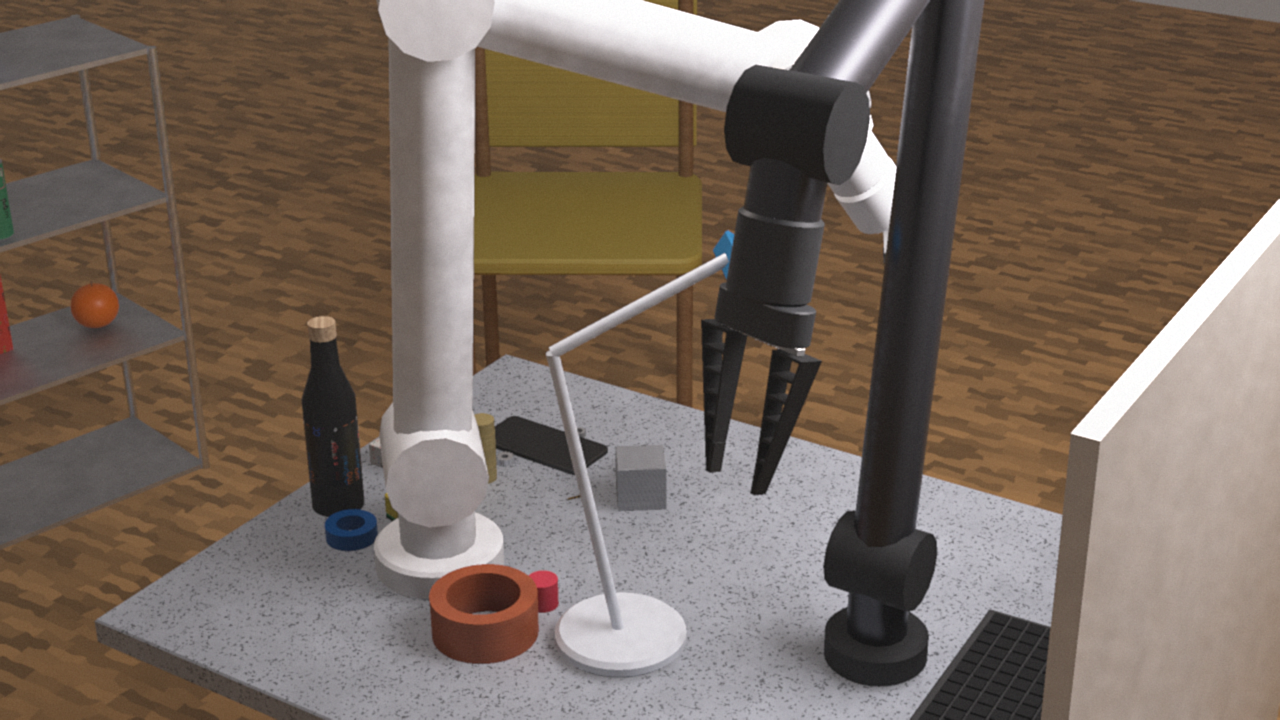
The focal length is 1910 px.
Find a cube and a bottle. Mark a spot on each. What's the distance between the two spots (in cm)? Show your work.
Cube: pixel (640, 477), depth ≈ 215.3 cm
Bottle: pixel (331, 426), depth ≈ 211.4 cm
Gap in the image plane ≈ 34.7 cm
Depth gap = 215.3 − 211.4 = 3.9 cm
Total distance = √(gap in the image plane² + depth gap²) = √(34.7² + 3.9²) = 34.9 cm
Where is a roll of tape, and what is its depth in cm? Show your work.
Pixel: (485, 630)
Opposite edges: (430, 616), (537, 611)
Size in pixels = √((537 − 430)² + (616 − 611)²) = 107 px
Actual size ≈ 10.8 cm
Depth = focal length × actual size ÷ size in pixels = 1910 × 10.8 ÷ 107 = 192.8 cm
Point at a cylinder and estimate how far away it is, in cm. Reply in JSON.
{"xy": [546, 590], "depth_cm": 198.0}
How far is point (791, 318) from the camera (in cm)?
146.1
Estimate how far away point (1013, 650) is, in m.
1.90
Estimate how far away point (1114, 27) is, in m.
5.94
